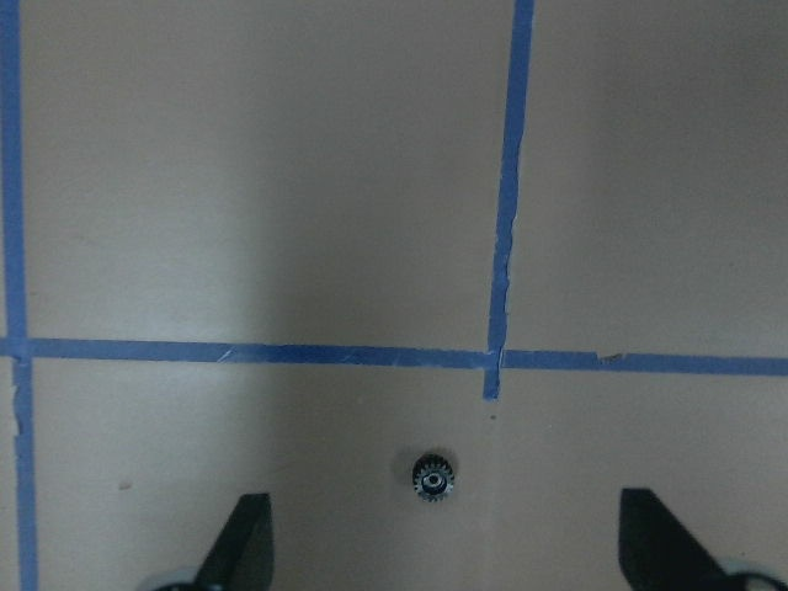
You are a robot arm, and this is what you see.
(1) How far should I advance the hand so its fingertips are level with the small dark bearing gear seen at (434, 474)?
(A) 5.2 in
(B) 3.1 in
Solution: A
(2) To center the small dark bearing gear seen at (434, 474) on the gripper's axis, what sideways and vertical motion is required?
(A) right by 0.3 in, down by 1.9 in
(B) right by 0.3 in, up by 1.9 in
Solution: A
